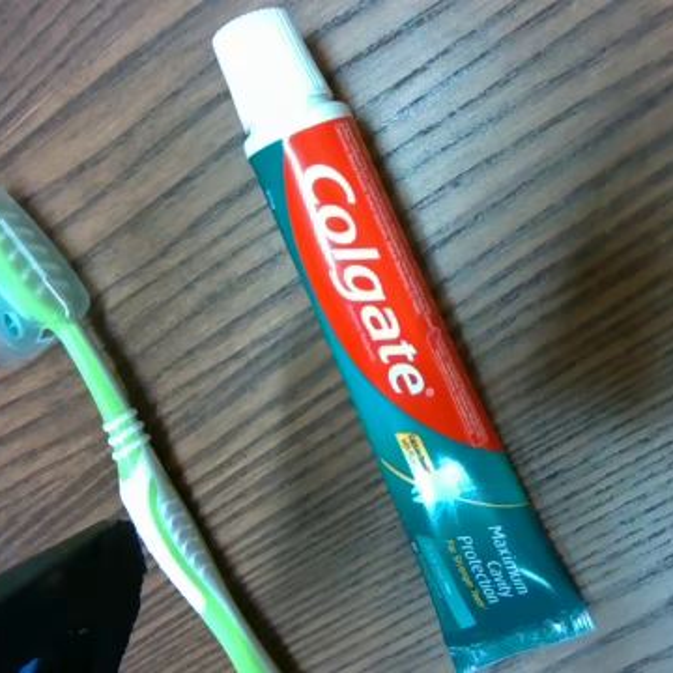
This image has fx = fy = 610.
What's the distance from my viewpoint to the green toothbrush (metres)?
0.129 m.
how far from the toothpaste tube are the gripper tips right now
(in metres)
0.051 m.
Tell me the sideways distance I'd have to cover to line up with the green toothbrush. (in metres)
0.090 m to the left.
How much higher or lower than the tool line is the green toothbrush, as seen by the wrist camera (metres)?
0.029 m up.
